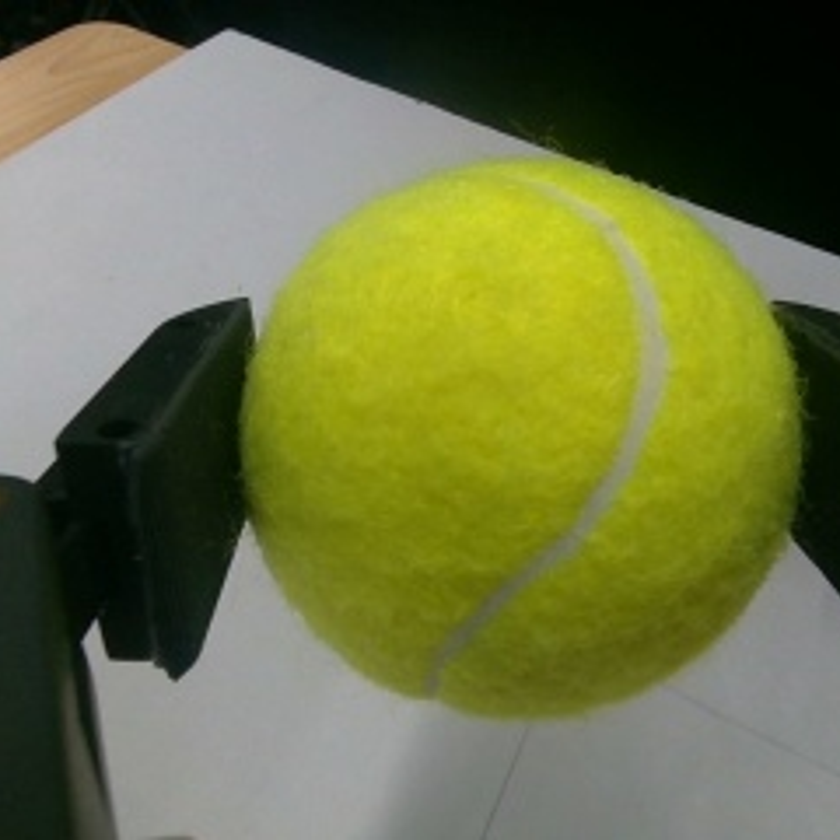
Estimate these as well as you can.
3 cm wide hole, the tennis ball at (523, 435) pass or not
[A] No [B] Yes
[A]
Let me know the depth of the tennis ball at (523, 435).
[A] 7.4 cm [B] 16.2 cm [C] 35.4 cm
[A]
